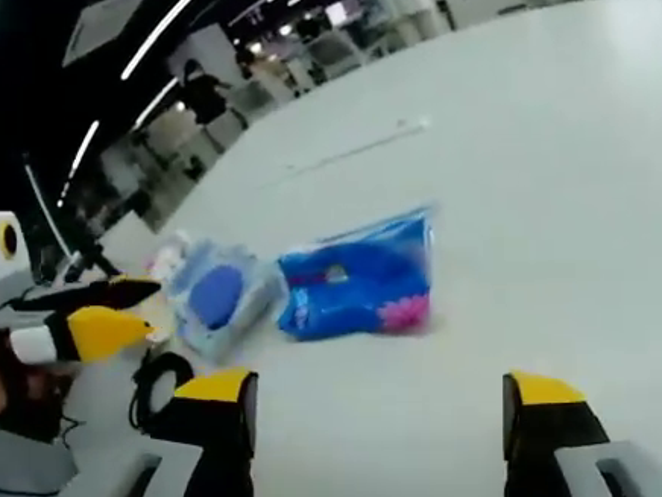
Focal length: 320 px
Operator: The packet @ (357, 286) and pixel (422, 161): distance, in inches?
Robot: about 7 inches
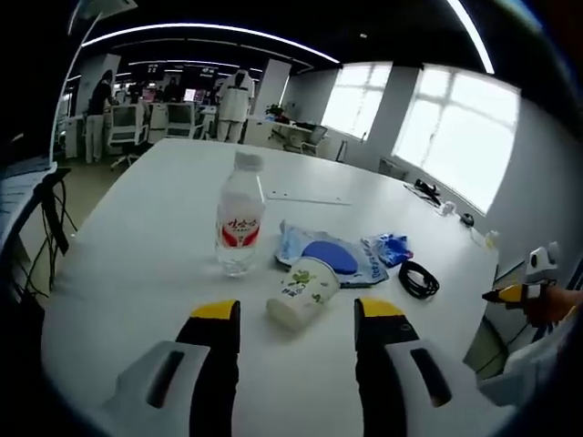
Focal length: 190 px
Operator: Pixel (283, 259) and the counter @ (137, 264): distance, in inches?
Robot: about 9 inches
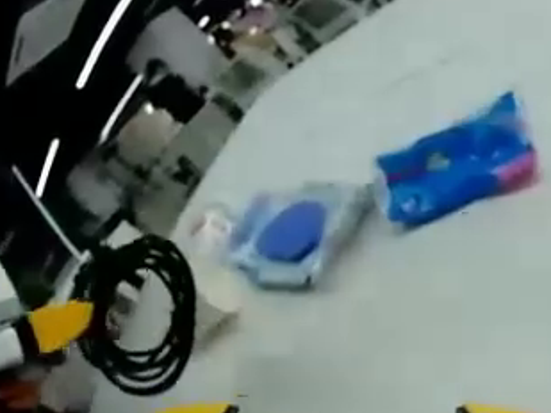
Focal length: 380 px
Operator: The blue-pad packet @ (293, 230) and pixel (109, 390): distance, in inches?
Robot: about 19 inches
